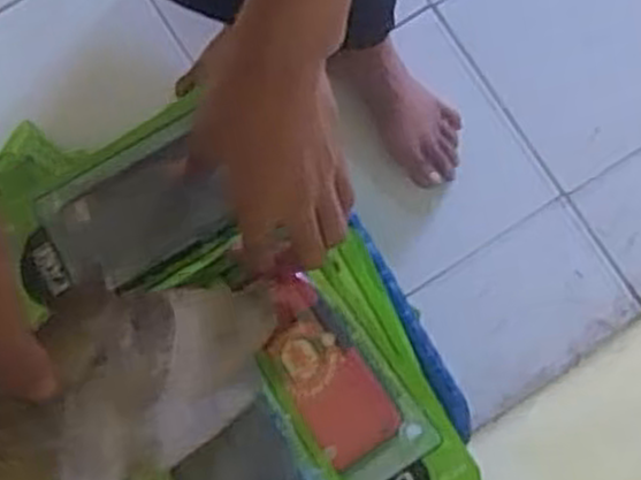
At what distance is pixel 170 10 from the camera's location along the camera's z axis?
120.9 cm

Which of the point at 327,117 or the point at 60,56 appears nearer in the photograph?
the point at 327,117

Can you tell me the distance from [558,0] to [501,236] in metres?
0.340

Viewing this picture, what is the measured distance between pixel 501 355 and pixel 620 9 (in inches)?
19.39

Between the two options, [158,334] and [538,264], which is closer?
[158,334]

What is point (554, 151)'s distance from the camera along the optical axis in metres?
1.173

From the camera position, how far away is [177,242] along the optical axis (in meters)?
0.605

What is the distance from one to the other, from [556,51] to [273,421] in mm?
787

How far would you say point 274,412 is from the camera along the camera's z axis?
61.5 cm

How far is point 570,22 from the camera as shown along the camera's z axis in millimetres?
1231

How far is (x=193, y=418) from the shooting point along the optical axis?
1.758 feet

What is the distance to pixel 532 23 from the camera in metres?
1.224

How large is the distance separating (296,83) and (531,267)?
716 millimetres

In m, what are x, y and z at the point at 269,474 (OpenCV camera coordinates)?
(-0.033, 0.154, 0.604)

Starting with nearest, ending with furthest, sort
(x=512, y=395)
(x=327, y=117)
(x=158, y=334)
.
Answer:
1. (x=158, y=334)
2. (x=327, y=117)
3. (x=512, y=395)

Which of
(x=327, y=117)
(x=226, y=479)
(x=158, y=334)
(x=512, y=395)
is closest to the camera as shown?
(x=158, y=334)

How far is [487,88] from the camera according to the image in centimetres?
119.4

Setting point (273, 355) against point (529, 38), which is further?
point (529, 38)

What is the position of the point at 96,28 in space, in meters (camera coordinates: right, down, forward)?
(-0.299, -0.282, 1.221)

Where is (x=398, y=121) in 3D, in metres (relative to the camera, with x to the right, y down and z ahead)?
(0.096, -0.146, 1.136)

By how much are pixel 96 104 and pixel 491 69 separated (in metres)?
0.519

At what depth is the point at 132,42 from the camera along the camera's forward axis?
1.217 metres

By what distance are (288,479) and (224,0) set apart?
2.025 feet
